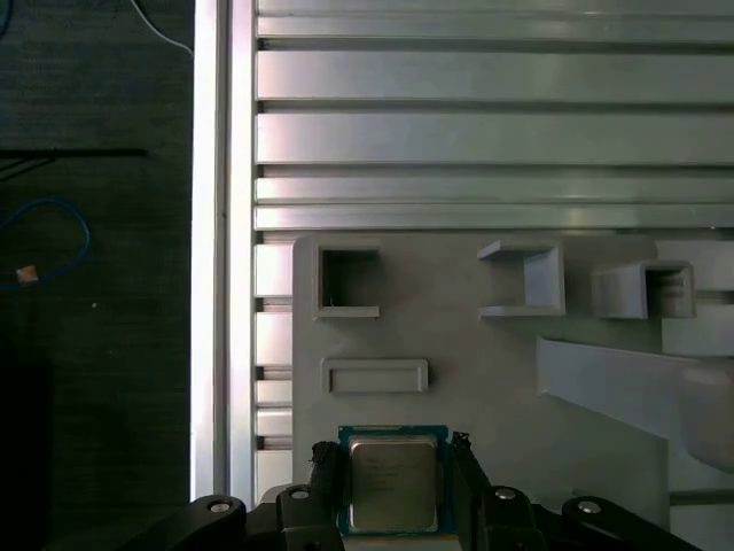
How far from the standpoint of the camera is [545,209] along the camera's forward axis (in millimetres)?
278

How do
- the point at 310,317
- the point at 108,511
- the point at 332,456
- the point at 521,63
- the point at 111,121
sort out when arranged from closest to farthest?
the point at 332,456, the point at 310,317, the point at 521,63, the point at 108,511, the point at 111,121

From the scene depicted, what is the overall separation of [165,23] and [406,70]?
1163 mm

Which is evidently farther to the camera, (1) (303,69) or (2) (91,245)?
(2) (91,245)

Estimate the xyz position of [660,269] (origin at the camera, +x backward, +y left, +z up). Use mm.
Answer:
(-234, -153, 7)

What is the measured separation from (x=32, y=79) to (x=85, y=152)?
308 millimetres

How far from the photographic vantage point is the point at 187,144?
113.9 cm

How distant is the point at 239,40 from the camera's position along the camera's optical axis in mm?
278

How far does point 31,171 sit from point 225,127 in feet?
3.809

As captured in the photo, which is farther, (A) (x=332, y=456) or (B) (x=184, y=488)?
(B) (x=184, y=488)

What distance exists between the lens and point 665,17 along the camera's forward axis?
0.288m

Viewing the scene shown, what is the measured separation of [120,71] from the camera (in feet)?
3.786

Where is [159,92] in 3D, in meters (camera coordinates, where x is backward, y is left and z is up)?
(-1.149, 0.524, 0.483)

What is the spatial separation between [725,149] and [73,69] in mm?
1389

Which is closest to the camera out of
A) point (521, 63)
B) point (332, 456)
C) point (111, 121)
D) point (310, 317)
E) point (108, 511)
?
point (332, 456)

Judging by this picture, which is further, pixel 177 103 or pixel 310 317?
pixel 177 103

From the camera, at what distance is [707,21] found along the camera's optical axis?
0.948ft

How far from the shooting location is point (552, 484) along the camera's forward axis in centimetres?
26.1

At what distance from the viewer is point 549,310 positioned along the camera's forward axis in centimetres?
22.7

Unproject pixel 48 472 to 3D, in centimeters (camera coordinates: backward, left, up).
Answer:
(-107.7, 75.9, -45.7)

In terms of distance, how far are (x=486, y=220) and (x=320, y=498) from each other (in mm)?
207

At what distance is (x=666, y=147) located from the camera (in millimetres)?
283

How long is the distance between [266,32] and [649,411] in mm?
286
